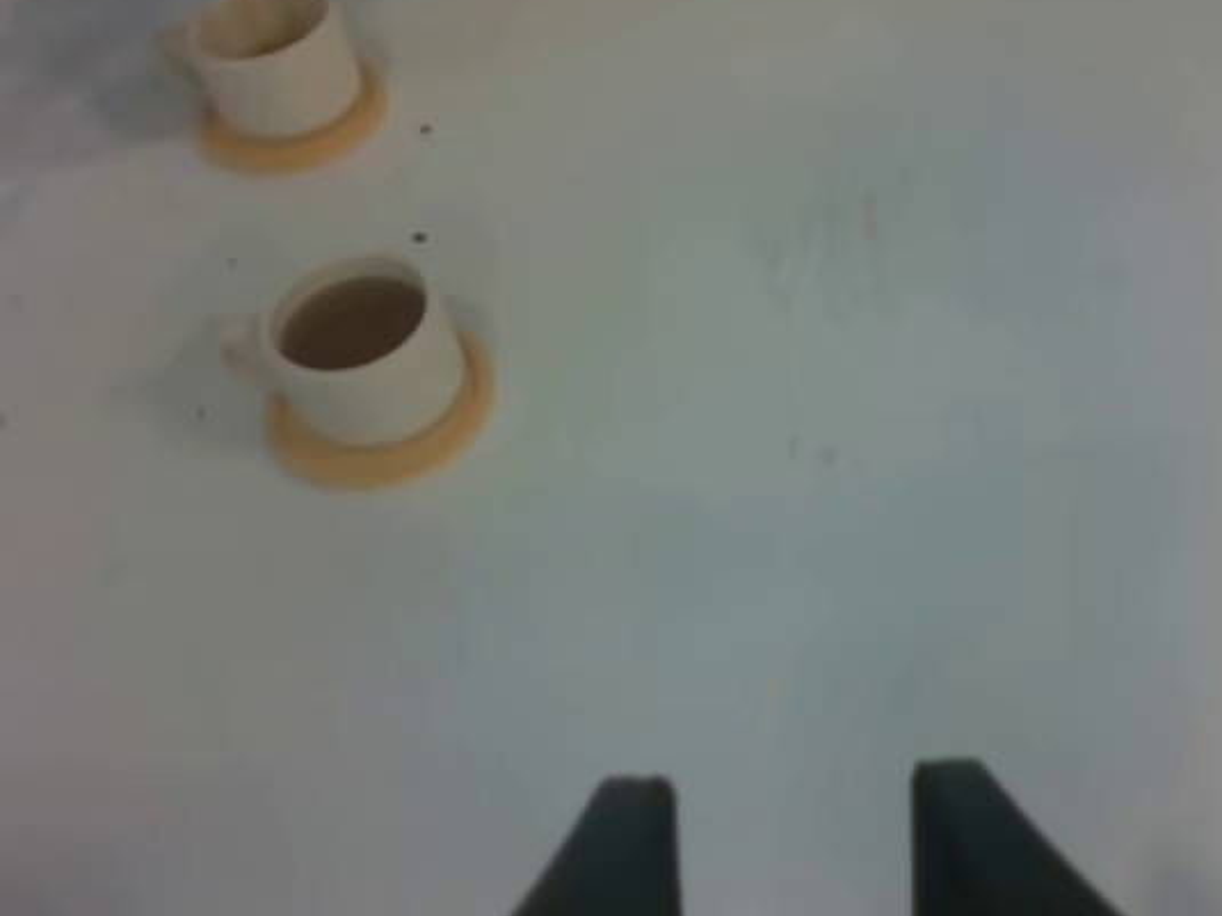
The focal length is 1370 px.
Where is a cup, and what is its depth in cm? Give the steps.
Location: (357, 341)
Edges: (303, 278), (398, 443)
Span in pixels = sqrt((398 - 303)**2 + (443 - 278)**2) = 190 px
Actual span ~ 6.4 cm
Distance = focal length * actual span / span in pixels = 1370 * 6.4 / 190 = 46.1 cm
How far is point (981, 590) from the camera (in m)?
0.423
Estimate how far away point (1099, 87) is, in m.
0.562
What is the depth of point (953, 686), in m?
0.404
